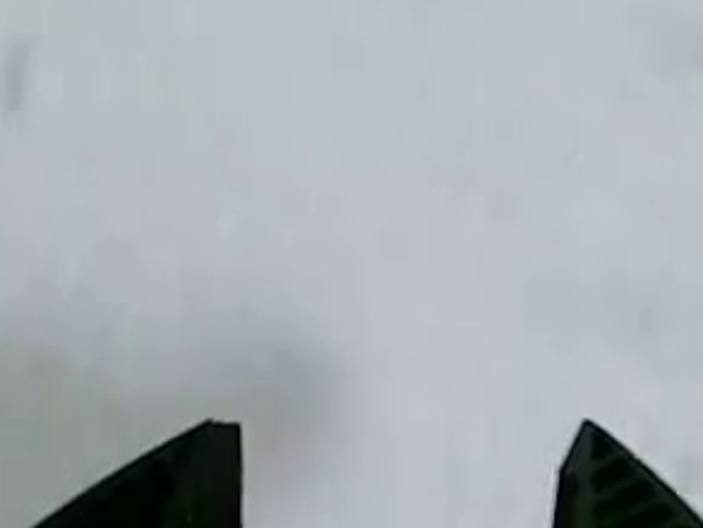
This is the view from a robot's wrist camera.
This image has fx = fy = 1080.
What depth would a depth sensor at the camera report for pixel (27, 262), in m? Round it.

The depth is 0.18 meters.

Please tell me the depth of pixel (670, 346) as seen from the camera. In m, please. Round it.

The depth is 0.17 meters.

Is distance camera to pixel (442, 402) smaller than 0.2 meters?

Yes

